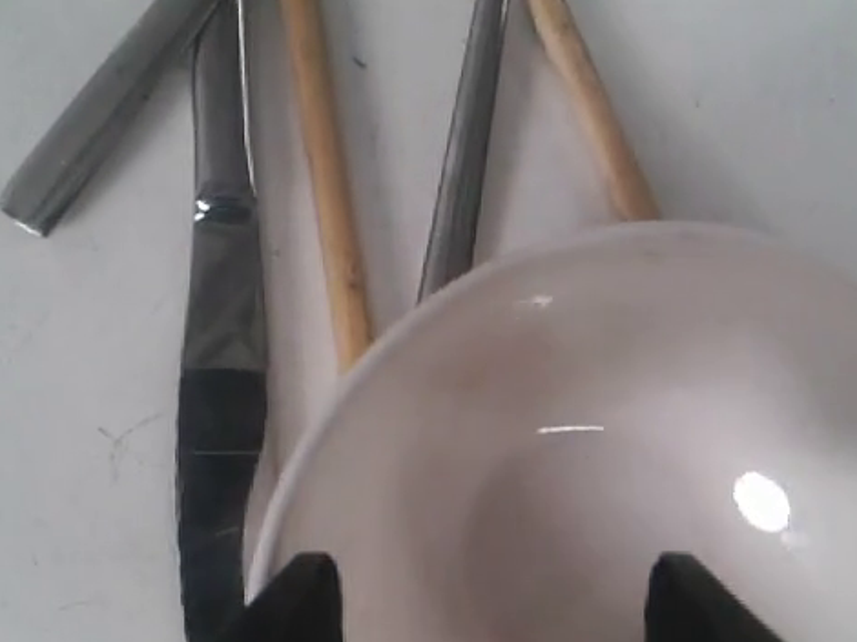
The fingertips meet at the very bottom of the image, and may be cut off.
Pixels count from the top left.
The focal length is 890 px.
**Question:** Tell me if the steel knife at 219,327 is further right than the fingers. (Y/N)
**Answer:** N

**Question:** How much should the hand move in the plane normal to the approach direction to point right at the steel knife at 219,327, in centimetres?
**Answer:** 4.8 to the left, then 2.5 up

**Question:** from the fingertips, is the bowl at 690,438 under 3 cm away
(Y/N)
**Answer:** N

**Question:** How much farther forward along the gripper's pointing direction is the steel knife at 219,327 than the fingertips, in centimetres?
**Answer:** 4.9

